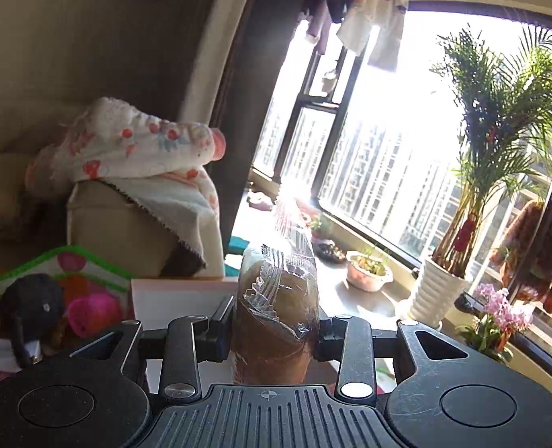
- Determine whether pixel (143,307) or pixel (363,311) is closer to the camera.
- Closer: pixel (143,307)
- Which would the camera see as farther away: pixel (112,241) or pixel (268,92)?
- The more distant is pixel (268,92).
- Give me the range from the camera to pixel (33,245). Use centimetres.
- Maybe 49.9 cm.
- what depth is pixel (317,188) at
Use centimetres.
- 300.0 cm from the camera.
